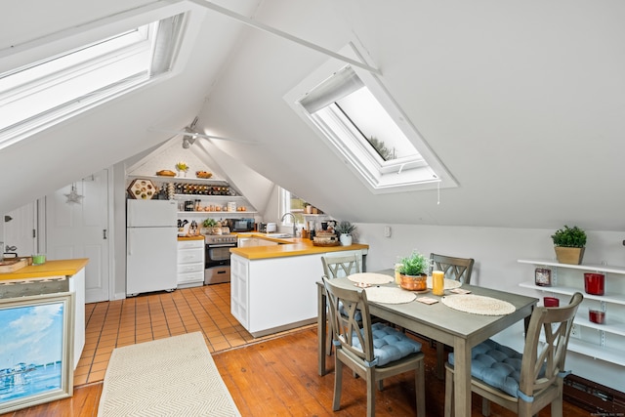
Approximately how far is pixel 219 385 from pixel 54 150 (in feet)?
6.52

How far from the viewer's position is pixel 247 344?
283 centimetres

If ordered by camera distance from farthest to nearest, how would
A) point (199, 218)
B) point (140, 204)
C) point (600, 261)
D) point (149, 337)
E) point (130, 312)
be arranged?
point (199, 218) > point (140, 204) > point (130, 312) > point (149, 337) > point (600, 261)

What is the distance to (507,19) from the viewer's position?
3.71 ft

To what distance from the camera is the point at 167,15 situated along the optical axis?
116 cm

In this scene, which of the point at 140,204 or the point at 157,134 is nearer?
the point at 157,134

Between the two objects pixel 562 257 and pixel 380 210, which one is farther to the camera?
pixel 380 210

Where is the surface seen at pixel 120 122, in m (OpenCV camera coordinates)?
(-1.45, -0.65, 2.17)

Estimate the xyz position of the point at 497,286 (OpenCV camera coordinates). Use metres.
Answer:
(1.62, 0.68, 2.50)

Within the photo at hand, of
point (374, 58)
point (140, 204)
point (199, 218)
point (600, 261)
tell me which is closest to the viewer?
point (374, 58)

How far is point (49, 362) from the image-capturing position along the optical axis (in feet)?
6.60

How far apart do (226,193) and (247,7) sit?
4860 millimetres

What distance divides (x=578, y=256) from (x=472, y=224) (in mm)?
795

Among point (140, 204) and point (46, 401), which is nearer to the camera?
point (46, 401)

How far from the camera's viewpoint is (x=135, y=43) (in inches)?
62.6

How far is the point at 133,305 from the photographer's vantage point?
13.1 feet

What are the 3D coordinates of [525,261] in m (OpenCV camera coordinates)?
(1.58, 0.39, 2.12)

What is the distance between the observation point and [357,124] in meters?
2.67

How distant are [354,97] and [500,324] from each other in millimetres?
1937

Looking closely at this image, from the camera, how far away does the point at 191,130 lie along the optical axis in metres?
4.51

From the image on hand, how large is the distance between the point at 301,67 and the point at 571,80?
146 centimetres

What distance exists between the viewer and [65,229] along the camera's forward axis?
3.86m

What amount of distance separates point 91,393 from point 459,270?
3092 mm
